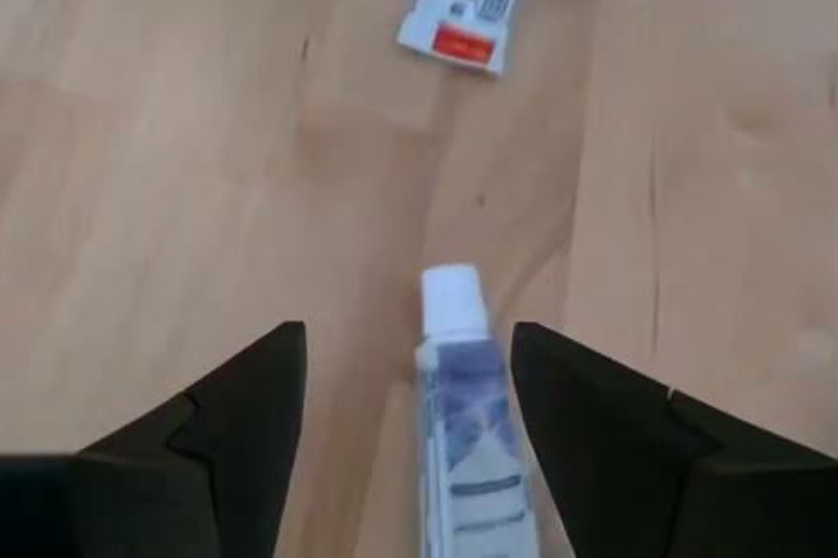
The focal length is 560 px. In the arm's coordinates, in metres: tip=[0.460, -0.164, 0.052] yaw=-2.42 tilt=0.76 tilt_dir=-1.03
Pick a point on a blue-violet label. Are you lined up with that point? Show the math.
Blue-violet label: pixel (470, 439)
Where the gripper would land, going straight down: (373, 389)
Error right in the image ~ 0.020 m
Error up in the image ~ -0.014 m
Image right, in the arm's axes = (cos(yaw), sin(yaw)) = (cos(-2.42), sin(-2.42)) = (-0.751, -0.661)
Image up, in the arm's axes = (-sin(yaw), cos(yaw)) = (0.661, -0.751)
Move = error right * image right + error up * image up = 0.020 * (-0.751, -0.661) + (-0.014) * (0.661, -0.751) = (-0.024, -0.003) m
Goal = tip + move = (0.460, -0.164) + (-0.024, -0.003) = (0.436, -0.167) m
Length of the move = sqrt((-0.024)**2 + (-0.003)**2) = 0.024 m
Lined up (within 0.02 m)? 0.024 >= 0.02, so no
